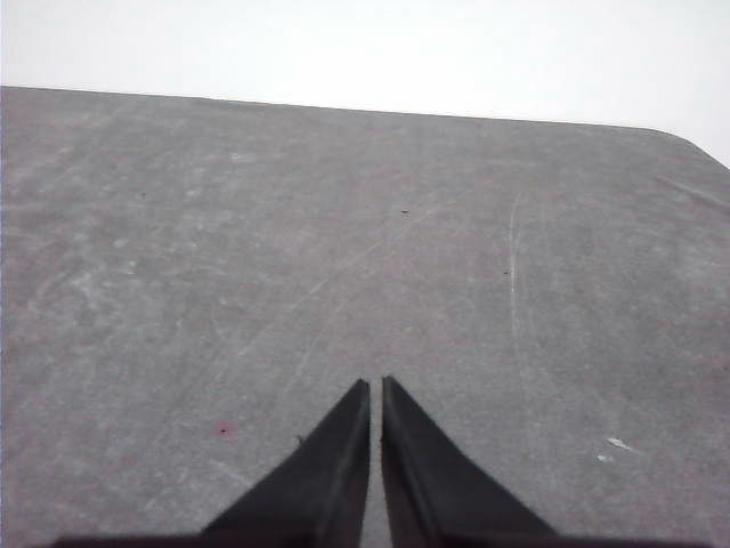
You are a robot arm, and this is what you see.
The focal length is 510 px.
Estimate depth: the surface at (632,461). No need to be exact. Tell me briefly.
Around 249 millimeters.

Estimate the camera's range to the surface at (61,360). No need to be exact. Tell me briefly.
Around 279 millimeters.

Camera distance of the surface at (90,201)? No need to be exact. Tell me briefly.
About 430 millimeters from the camera.

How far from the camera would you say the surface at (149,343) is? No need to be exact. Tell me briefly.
295 millimeters from the camera.

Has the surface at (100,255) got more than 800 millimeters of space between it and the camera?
No.

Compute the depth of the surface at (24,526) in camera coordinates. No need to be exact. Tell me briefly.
Looks like 203 millimeters.

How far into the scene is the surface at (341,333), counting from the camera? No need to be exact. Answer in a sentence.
The camera is 312 millimeters from the surface at (341,333).

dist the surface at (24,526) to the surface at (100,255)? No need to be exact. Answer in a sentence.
It's about 205 millimeters.

